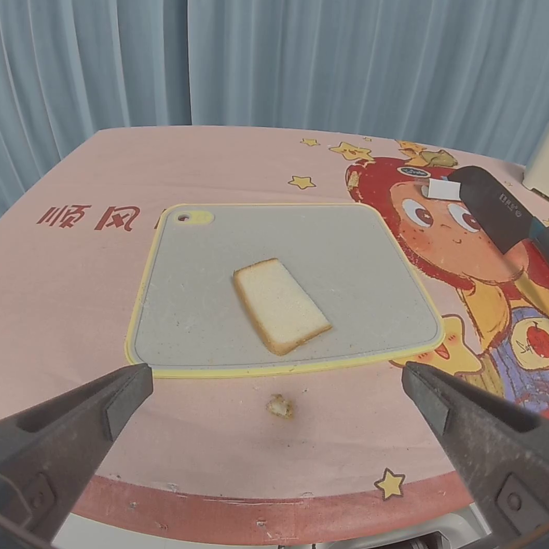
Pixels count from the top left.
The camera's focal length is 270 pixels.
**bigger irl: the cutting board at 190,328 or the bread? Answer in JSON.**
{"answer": "cutting board"}

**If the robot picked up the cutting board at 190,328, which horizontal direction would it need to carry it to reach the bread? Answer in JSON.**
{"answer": "right"}

